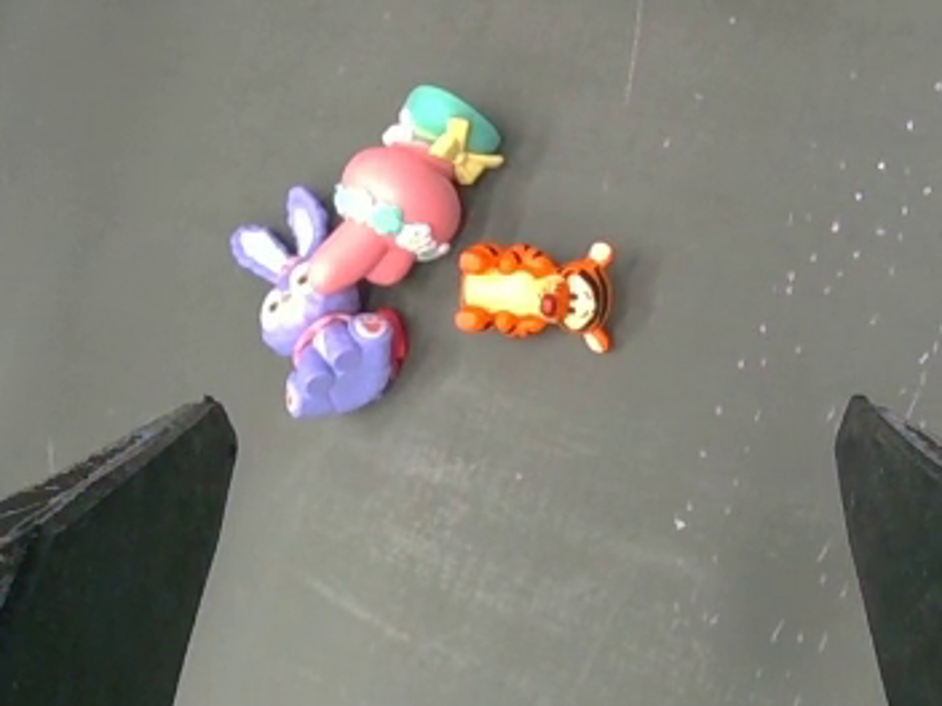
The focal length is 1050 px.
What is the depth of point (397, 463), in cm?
35.6
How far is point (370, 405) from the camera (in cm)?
36.6
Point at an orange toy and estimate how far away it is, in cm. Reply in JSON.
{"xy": [515, 290], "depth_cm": 33.1}
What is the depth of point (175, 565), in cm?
12.7
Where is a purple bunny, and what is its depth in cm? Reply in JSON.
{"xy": [349, 354], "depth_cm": 33.6}
